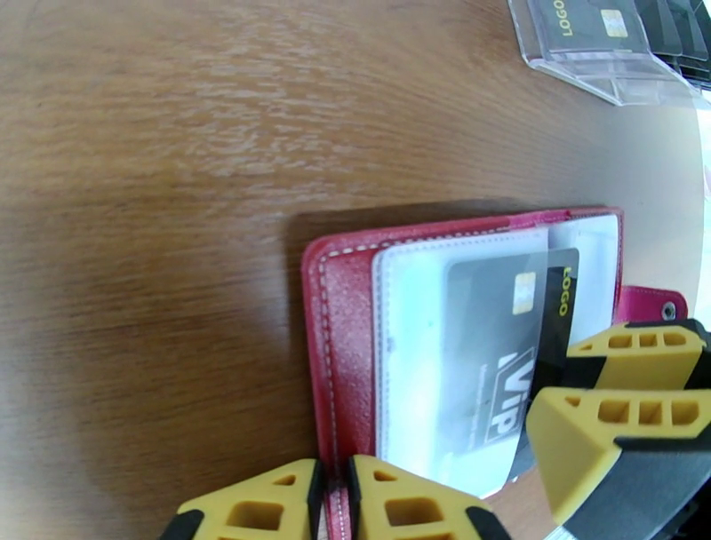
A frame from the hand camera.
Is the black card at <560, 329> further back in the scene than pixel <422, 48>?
Yes
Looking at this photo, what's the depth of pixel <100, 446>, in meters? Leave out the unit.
0.063
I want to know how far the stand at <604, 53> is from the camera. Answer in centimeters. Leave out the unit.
7.9
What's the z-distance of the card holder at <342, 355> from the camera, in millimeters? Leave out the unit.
79
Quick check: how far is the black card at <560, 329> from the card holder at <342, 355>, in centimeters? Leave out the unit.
7.4
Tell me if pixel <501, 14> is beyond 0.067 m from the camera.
Yes
